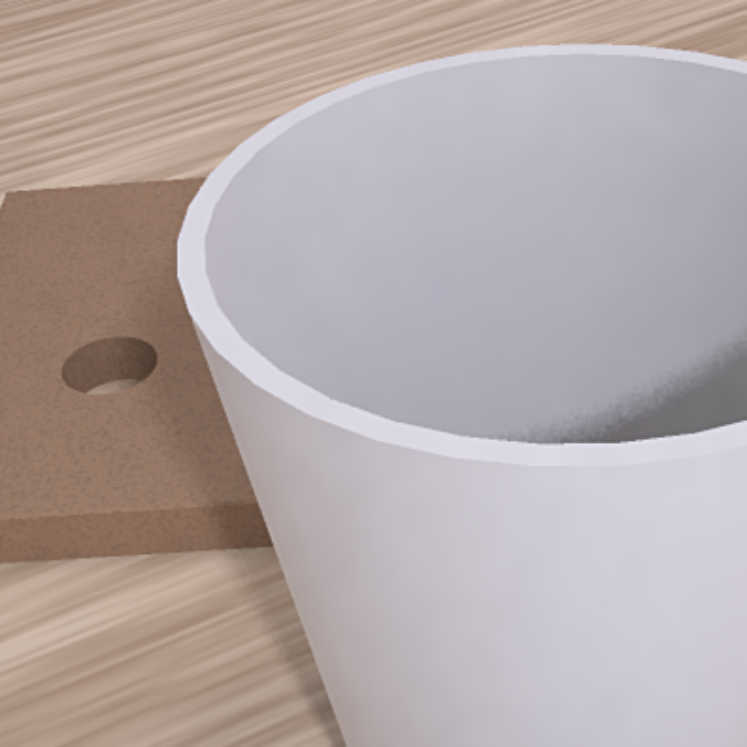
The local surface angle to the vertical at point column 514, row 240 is 8°.
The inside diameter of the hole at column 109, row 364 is 1.8cm.
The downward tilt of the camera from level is 37°.
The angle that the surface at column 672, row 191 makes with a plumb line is 8°.
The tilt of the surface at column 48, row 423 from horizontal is 0°.
